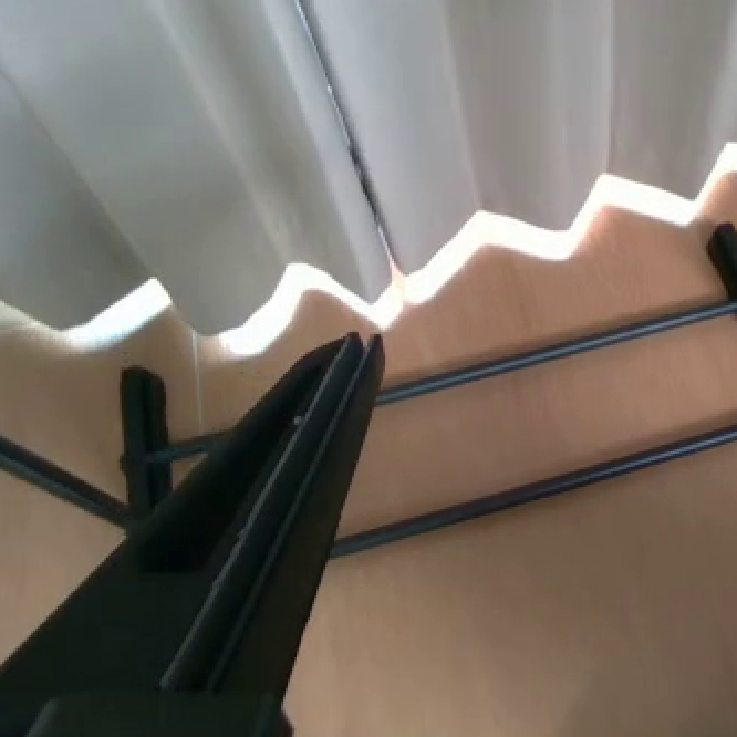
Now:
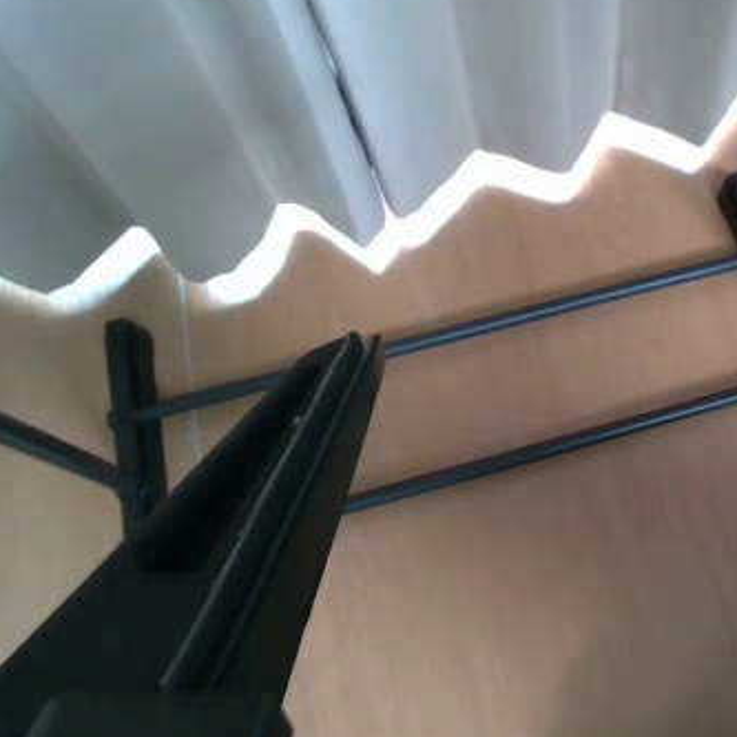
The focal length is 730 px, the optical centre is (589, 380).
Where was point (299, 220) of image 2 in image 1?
[308, 279]
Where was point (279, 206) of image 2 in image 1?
[289, 266]
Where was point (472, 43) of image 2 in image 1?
[473, 107]
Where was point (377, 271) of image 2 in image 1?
[383, 325]
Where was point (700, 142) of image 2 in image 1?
[691, 196]
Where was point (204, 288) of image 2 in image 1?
[215, 342]
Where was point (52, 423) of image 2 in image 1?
[64, 470]
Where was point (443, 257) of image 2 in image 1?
[447, 311]
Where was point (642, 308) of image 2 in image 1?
[637, 353]
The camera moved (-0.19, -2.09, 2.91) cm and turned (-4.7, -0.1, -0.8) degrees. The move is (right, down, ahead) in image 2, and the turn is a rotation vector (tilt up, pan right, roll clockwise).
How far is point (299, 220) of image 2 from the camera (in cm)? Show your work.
In image 1: (308, 279)
Lens distortion: small
With the camera's turn undone = (308, 279) rotated by (4.7, 0.1, 0.8) degrees = (307, 213)
Disparity in x = 307 − 299 = 8 px, too small to triangulate
Depth ≈ 88.6 cm
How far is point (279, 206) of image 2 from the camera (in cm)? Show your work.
In image 1: (289, 266)
Lens distortion: small
With the camera's turn undone = (289, 266) rotated by (4.7, 0.1, 0.8) degrees = (288, 200)
Disparity in x = 288 − 279 = 9 px, too small to triangulate
Depth ≈ 86.6 cm
